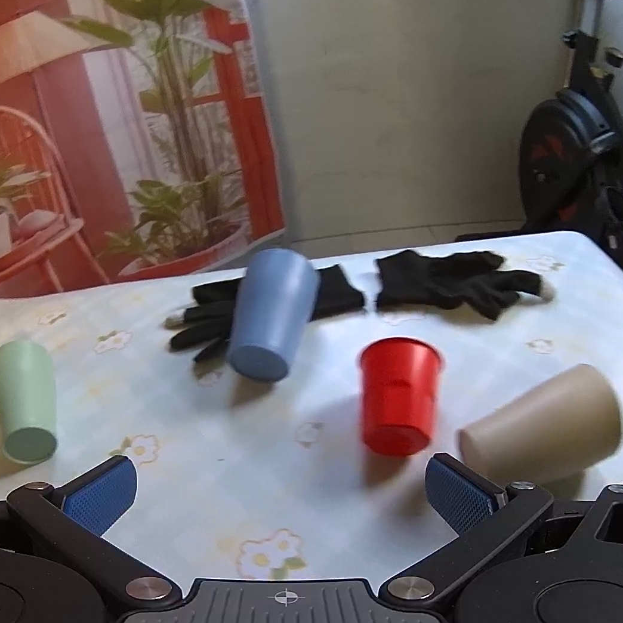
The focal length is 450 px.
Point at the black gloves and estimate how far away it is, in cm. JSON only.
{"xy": [457, 283], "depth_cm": 40.2}
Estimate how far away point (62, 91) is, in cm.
65.8
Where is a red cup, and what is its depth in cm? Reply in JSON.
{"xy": [400, 393], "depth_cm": 27.6}
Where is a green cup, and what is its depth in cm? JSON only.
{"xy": [24, 408], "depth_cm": 31.8}
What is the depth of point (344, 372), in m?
0.365
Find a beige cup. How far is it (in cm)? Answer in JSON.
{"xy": [546, 423], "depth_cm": 22.6}
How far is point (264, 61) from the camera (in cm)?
102.1
